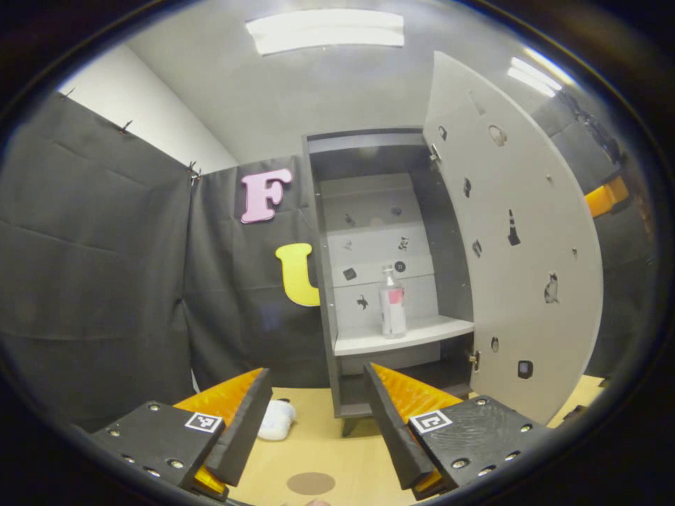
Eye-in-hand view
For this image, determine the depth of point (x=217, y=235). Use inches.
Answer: About 43.9 inches from the camera.
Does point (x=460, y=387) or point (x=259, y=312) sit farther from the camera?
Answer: The farther one is point (x=259, y=312).
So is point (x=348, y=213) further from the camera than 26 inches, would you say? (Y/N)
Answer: Y
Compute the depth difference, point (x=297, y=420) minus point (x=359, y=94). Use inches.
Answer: That's about -55.6 inches.
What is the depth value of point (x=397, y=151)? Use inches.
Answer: I'd say 26.5 inches.
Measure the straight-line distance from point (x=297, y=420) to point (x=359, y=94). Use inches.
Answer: That's roughly 122.6 inches.
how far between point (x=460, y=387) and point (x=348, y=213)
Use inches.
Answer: 32.1 inches or so.
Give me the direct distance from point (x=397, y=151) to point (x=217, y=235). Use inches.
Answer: Just about 40.0 inches.
